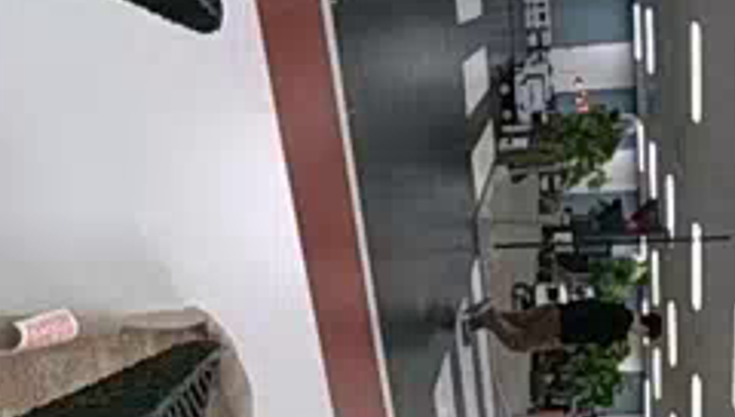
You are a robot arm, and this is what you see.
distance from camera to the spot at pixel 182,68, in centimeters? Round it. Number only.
44
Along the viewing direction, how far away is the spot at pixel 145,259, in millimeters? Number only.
402
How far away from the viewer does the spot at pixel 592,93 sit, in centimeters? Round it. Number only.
1074
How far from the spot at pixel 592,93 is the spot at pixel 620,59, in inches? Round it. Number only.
28
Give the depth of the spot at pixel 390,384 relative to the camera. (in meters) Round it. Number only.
3.72
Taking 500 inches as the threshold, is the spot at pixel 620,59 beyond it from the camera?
No
